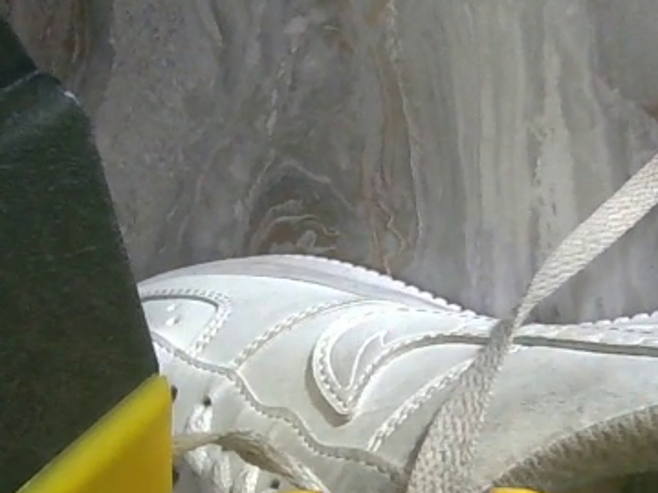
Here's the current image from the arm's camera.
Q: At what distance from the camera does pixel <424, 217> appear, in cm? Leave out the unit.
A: 21.2
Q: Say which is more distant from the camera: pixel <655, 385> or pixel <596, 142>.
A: pixel <596, 142>
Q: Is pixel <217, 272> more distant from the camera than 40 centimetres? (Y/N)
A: N
